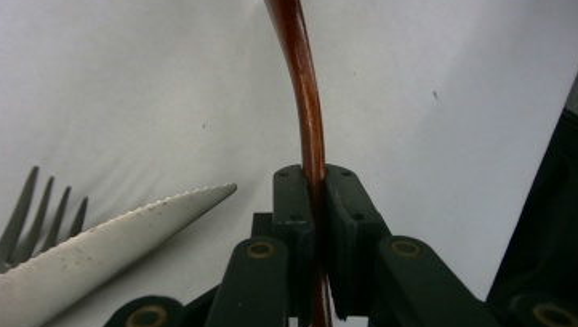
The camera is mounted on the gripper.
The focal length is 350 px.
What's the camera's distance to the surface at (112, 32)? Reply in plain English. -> Roughly 5.2 inches.
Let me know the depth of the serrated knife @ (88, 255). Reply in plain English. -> I'd estimate 3.9 inches.
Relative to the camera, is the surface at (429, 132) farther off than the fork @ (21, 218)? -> Yes.
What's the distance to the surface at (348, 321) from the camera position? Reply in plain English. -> It's 4.9 inches away.
